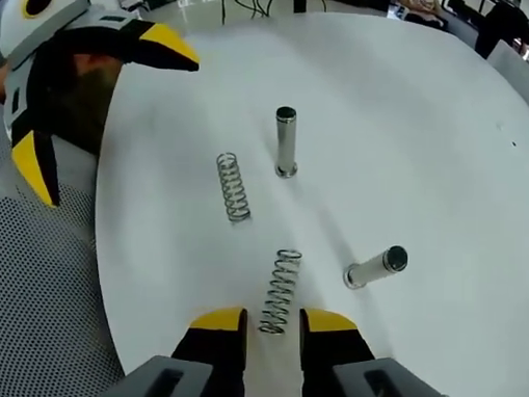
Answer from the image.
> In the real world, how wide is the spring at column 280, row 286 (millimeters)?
17
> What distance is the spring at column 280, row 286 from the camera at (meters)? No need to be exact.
0.13
